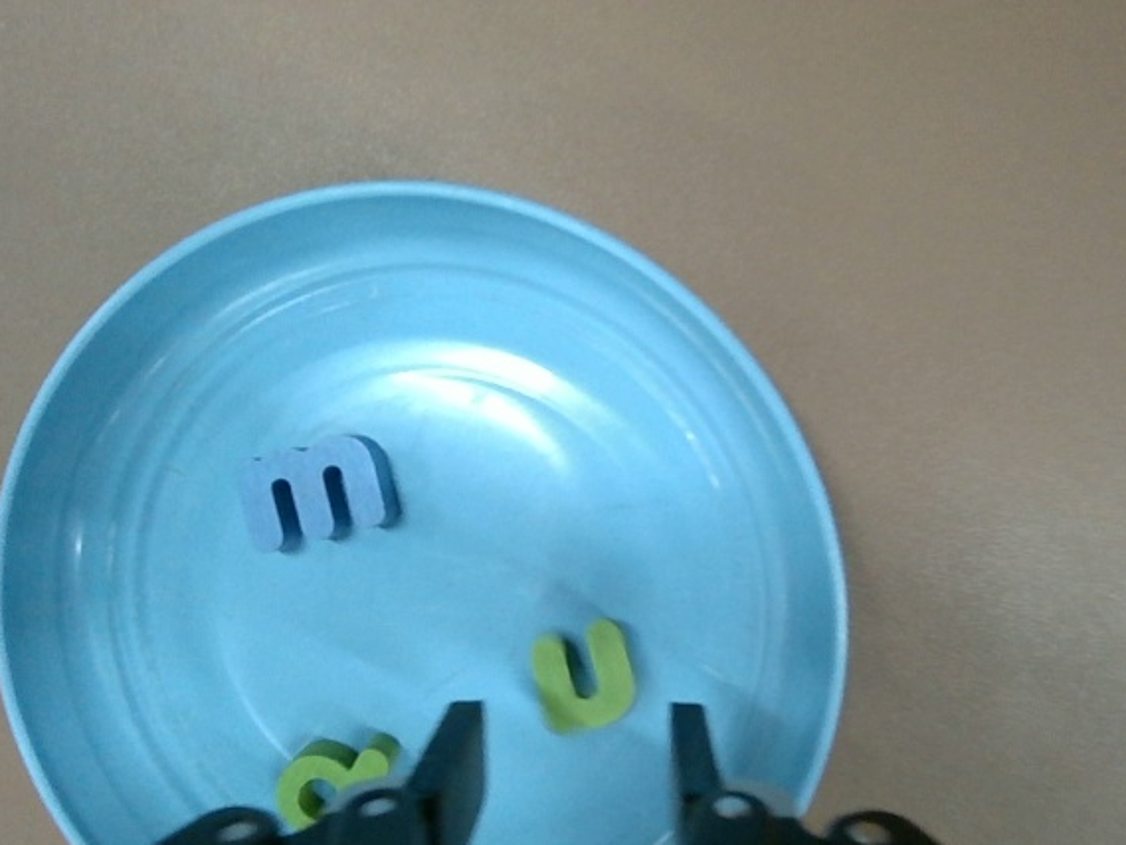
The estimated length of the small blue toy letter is 36 mm.
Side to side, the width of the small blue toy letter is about 22 mm.
